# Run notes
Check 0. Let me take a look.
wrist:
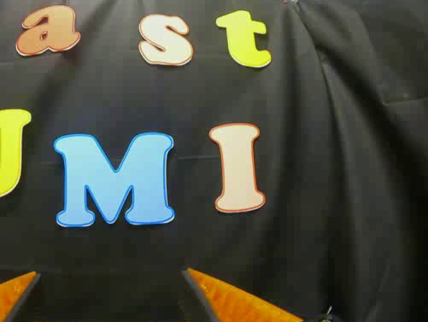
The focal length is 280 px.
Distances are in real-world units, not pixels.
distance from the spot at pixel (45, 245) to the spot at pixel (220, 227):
53.3 centimetres
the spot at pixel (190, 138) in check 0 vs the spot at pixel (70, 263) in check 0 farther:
the spot at pixel (190, 138) in check 0
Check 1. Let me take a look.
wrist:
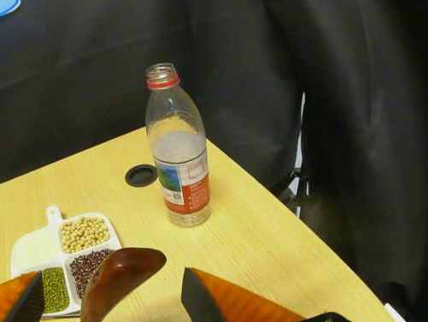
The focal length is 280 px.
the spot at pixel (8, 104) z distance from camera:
42.1 centimetres
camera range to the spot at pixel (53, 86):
46.1 centimetres
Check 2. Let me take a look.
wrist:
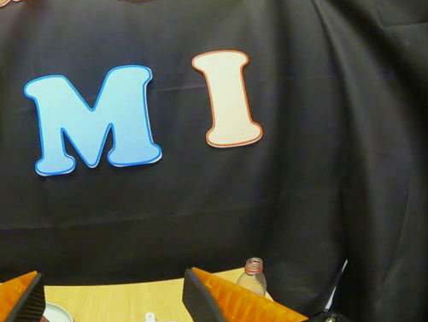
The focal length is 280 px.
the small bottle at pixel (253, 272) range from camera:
42.0 centimetres
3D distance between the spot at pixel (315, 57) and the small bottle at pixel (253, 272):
76.4 centimetres
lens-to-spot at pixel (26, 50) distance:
57.7 centimetres
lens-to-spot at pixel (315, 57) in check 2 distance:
82.7 centimetres
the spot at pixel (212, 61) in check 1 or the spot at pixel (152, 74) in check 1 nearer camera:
the spot at pixel (152, 74) in check 1
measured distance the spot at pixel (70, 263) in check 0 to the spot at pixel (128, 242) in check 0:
18.9 centimetres
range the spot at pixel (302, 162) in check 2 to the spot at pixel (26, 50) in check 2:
88.7 centimetres
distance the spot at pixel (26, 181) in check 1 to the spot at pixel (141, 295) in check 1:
33.4 centimetres
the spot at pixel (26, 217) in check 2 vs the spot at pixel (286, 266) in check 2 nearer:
the spot at pixel (26, 217) in check 2
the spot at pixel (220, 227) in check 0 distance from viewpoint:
84.0 centimetres
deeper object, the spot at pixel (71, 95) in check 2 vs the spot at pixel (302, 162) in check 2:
the spot at pixel (302, 162) in check 2
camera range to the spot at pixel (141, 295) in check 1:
25.4 centimetres
